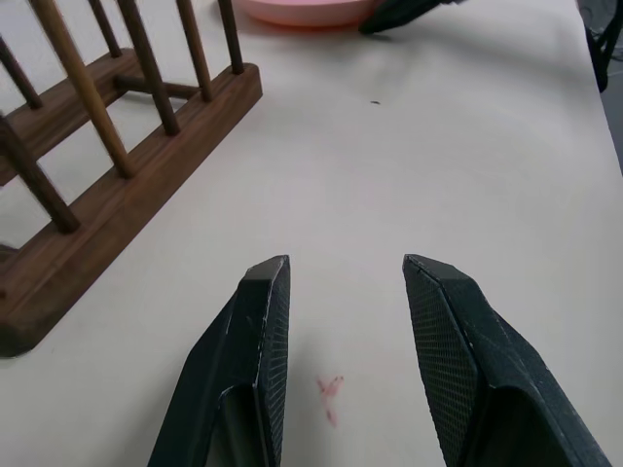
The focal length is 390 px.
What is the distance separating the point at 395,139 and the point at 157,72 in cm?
12.6

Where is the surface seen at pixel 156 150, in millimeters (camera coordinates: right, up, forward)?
(-78, 42, 190)

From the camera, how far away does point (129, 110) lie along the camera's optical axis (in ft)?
0.825

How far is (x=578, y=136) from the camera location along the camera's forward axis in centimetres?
21.6

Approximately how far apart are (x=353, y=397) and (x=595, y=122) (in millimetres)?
220

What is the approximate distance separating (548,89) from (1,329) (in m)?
0.315

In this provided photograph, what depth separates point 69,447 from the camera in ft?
0.381

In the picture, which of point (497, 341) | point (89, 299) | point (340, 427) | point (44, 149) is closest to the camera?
point (497, 341)

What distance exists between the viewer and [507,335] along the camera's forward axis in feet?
0.217

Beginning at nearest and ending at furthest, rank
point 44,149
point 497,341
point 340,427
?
point 497,341
point 340,427
point 44,149

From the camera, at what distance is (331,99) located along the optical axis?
0.248m

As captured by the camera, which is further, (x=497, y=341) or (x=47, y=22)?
(x=47, y=22)

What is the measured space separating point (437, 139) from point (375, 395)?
0.149 m

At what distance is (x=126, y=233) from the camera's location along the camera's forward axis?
0.172 m

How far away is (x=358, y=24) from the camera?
321 millimetres

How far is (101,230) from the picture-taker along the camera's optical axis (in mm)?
158

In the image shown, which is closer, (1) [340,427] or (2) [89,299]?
(1) [340,427]

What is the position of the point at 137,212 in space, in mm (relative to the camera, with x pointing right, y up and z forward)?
(-80, 10, 176)

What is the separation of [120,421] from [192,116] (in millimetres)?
152

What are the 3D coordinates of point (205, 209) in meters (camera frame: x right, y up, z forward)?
(-0.052, 0.013, 0.187)

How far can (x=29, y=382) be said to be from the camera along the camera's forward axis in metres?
0.132

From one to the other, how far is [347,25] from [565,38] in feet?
0.562
